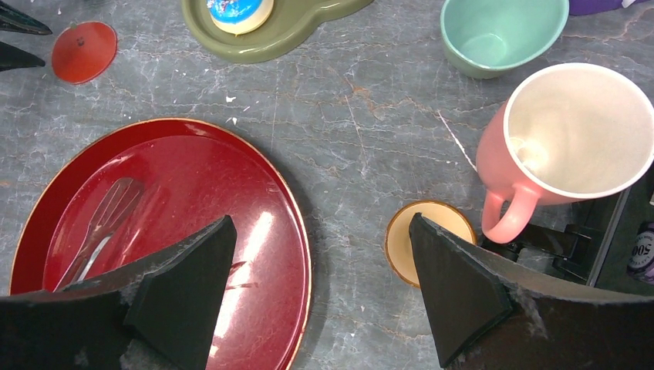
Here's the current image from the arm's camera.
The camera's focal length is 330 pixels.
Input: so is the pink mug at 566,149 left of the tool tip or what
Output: no
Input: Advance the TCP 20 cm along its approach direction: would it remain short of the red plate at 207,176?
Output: no
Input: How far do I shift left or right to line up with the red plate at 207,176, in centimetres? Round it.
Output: It comes to 12 cm left.
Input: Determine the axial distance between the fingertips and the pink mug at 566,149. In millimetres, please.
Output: 102 mm forward.
